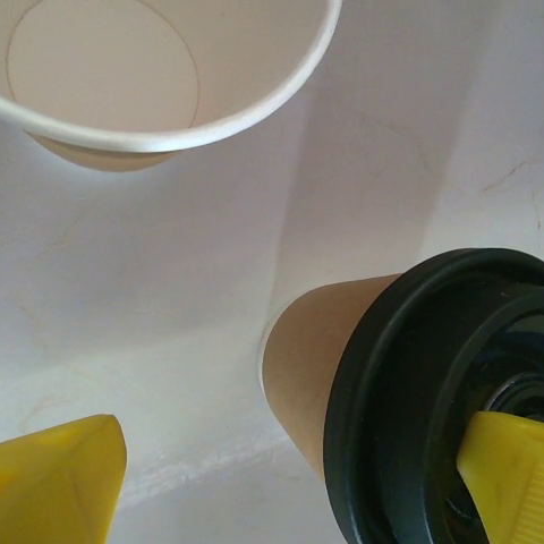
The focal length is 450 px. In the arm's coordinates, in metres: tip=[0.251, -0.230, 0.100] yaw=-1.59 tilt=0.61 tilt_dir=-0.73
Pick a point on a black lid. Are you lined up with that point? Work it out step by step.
Black lid: at (481, 329)
Going straight down, the gripper lands at: (203, 364)
Gap right in the image ≈ 0.032 m
Gap up in the image ≈ 0.023 m
Image right, in the arm's axes = (cos(yaw), sin(yaw)) = (cos(-1.59), sin(-1.59)) = (-0.019, -1.000)
Image up, in the arm's axes = (-sin(yaw), cos(yaw)) = (1.000, -0.019)
Move = gap right * image right + gap up * image up = 0.032 * (-0.019, -1.000) + 0.023 * (1.000, -0.019) = (0.022, -0.032) m
Target = tip + move = (0.251, -0.230) + (0.022, -0.032) = (0.273, -0.262) m
Distance to move = sqrt(0.022^2 + (-0.032)^2) = 0.039 m
Lined up (within 0.02 m)? 0.039 >= 0.02, so no
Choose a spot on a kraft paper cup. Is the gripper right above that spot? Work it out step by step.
Kraft paper cup: at (118, 84)
Going straight down, the gripper lands at: (203, 364)
Gap right in the image ≈ -0.030 m
Gap up in the image ≈ 0.102 m
Image right, in the arm's axes = (cos(yaw), sin(yaw)) = (cos(-1.59), sin(-1.59)) = (-0.019, -1.000)
Image up, in the arm's axes = (-sin(yaw), cos(yaw)) = (1.000, -0.019)
Move = gap right * image right + gap up * image up = -0.030 * (-0.019, -1.000) + 0.102 * (1.000, -0.019) = (0.103, 0.028) m
Target = tip + move = (0.251, -0.230) + (0.103, 0.028) = (0.354, -0.202) m
Distance to move = sqrt(0.103^2 + 0.028^2) = 0.107 m
Lined up (within 0.02 m)? 0.107 >= 0.02, so no
